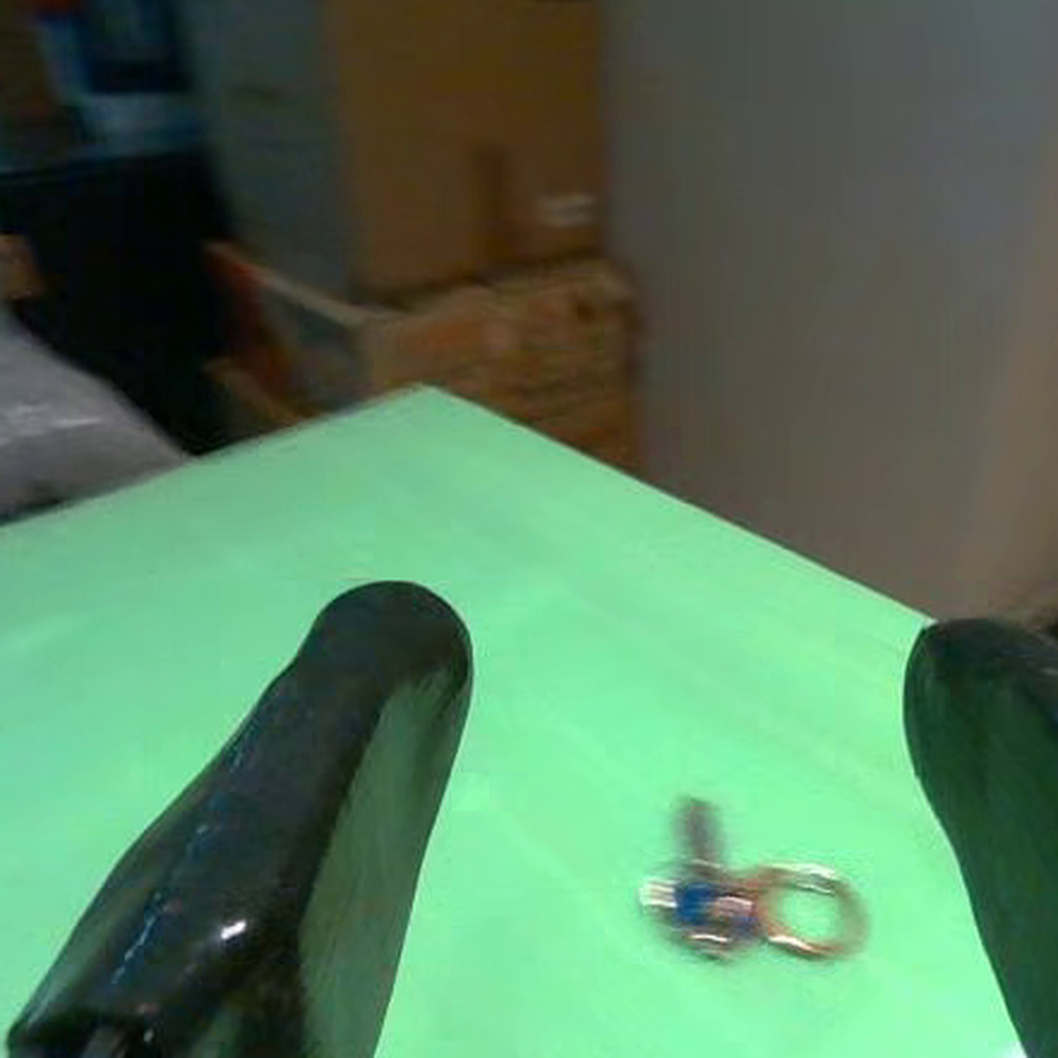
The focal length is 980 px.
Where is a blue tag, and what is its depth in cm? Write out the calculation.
Pixel: (694, 903)
Edges: (672, 901), (751, 911)
Size in pixels = sqrt((751 - 672)**2 + (911 - 901)**2) = 80 px
True size ~ 1.9 cm
Depth = focal length * true size / size in pixels = 980 * 1.9 / 80 = 23.3 cm
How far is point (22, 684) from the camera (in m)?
0.324
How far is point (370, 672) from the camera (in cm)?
7.9
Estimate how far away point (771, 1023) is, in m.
0.214
